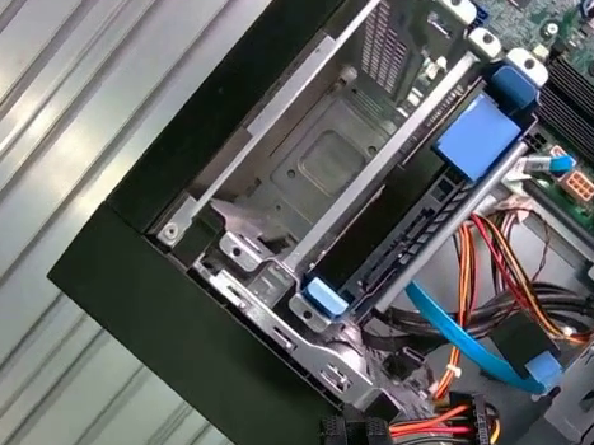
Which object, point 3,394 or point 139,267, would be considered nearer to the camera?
point 139,267

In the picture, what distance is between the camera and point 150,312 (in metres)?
0.181

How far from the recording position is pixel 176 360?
181 mm

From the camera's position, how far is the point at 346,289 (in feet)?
0.637

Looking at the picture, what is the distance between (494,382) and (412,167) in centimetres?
21.3

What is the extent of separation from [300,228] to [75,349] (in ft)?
0.613

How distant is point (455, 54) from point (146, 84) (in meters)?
0.236

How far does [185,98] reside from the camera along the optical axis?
0.361 m

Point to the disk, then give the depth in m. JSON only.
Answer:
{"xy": [428, 219], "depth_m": 0.194}

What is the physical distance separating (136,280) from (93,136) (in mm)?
221

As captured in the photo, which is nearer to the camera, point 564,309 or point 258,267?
point 258,267

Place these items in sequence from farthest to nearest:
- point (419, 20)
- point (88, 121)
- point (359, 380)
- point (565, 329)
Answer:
point (88, 121)
point (565, 329)
point (419, 20)
point (359, 380)

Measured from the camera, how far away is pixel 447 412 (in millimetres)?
167

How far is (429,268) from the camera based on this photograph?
338mm

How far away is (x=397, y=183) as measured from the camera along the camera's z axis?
0.631ft

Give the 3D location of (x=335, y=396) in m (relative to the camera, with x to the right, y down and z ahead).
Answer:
(0.014, 0.063, 0.180)

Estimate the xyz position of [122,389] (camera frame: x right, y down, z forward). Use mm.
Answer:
(-126, 121, 365)

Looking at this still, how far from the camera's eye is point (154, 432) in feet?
1.187
